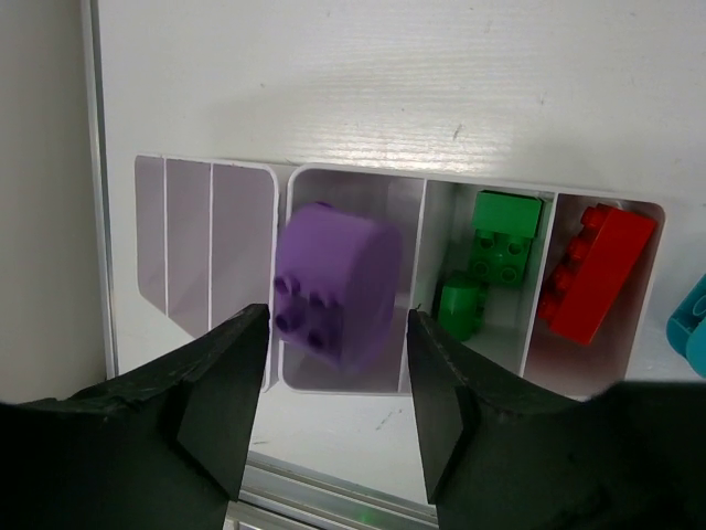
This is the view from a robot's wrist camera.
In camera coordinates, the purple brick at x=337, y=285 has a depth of 13.5 centimeters.
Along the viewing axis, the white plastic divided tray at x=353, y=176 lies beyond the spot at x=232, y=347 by 6.3 centimeters.
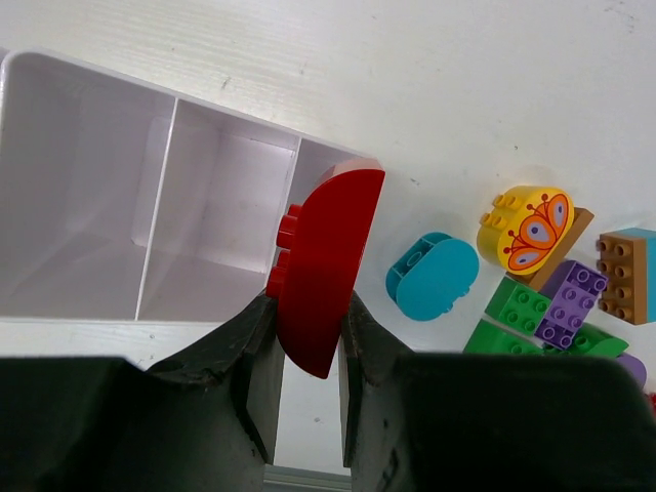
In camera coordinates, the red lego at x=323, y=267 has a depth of 11.1 centimeters.
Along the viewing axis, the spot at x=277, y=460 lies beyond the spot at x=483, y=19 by 4.7 centimeters.
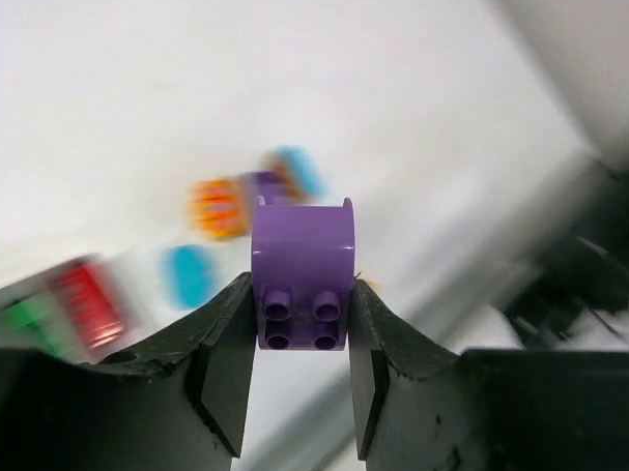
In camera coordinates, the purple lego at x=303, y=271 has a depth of 13.1 centimeters.
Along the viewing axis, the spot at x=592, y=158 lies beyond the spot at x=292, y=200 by 22.4 centimeters.
